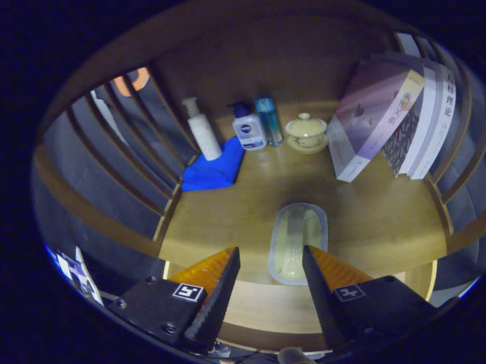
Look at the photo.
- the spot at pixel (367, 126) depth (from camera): 159 millimetres
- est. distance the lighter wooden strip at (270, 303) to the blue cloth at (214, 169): 332 millimetres
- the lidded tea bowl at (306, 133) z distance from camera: 268 millimetres
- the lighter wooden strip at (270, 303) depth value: 220 millimetres
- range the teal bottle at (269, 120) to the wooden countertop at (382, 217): 289 millimetres
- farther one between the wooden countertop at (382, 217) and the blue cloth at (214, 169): the blue cloth
